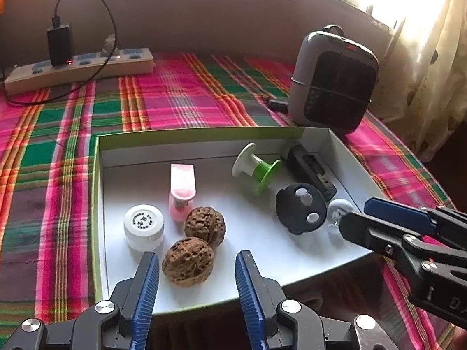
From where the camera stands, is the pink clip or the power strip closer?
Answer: the pink clip
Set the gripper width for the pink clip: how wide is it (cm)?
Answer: approximately 1.8cm
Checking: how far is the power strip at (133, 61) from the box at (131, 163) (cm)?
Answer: approximately 22.9cm
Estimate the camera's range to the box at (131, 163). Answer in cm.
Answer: approximately 22.0cm
